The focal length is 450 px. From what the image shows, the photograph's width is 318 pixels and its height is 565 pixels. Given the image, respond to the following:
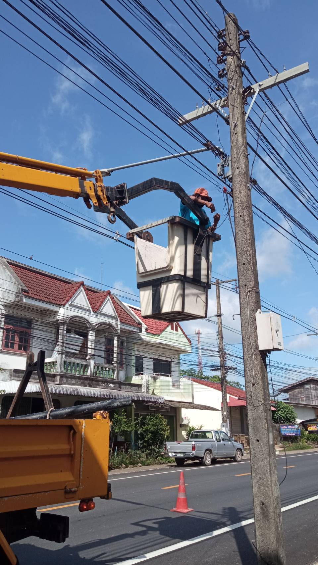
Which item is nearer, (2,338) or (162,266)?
(162,266)

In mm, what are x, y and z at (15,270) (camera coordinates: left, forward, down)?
(6533, 20469, -535)

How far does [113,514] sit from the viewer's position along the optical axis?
29.5 ft

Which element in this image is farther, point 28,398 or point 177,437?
point 177,437

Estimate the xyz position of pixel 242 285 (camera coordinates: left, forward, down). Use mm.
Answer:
(-1065, 5727, 40)

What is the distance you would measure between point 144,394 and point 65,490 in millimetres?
19552

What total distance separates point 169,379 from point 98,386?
668cm

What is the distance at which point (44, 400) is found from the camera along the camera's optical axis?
4.72 m

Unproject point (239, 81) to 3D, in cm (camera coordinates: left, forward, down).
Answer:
(-123, 686, -306)

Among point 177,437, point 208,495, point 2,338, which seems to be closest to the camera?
point 208,495

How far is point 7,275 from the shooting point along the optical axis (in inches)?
773

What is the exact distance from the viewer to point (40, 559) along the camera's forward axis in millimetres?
5945

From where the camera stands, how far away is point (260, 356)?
5.41 meters

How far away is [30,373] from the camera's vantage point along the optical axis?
16.5ft

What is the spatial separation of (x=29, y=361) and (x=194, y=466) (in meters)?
17.4

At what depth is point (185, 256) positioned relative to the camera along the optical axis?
5.16m

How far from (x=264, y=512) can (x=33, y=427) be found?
295cm

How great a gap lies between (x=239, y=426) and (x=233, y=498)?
28587 millimetres

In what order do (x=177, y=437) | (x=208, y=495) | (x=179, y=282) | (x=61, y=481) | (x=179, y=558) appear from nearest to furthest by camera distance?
(x=61, y=481)
(x=179, y=282)
(x=179, y=558)
(x=208, y=495)
(x=177, y=437)

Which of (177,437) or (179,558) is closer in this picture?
(179,558)

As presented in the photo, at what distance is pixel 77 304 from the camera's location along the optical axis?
70.2 ft

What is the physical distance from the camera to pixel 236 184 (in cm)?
616

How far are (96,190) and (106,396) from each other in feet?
54.1
